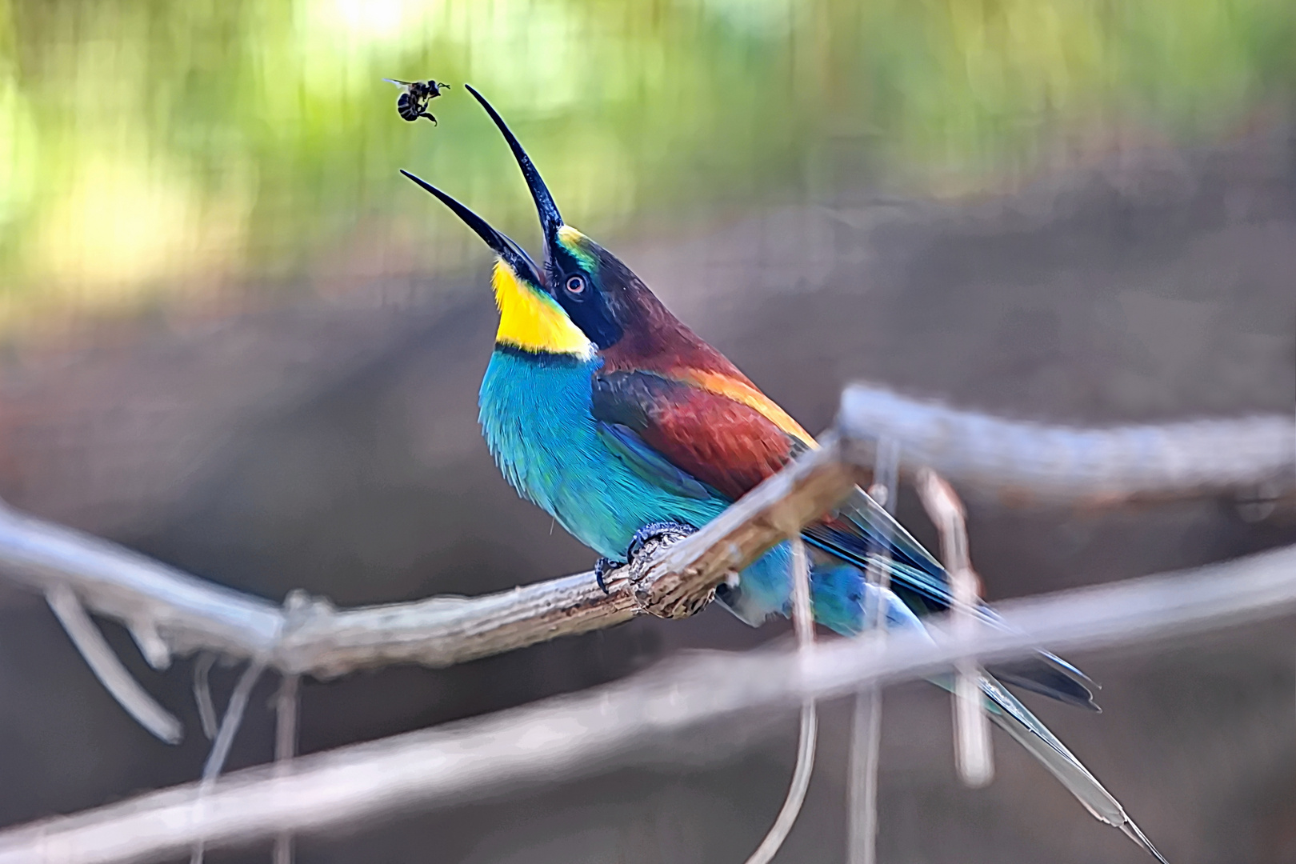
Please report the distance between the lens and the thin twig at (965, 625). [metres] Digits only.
0.392

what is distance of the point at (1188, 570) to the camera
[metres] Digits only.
0.429

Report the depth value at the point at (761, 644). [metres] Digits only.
0.451

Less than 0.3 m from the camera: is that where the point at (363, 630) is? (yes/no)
no

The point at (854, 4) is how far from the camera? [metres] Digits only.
0.489

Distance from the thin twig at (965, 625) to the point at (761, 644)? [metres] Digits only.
0.073

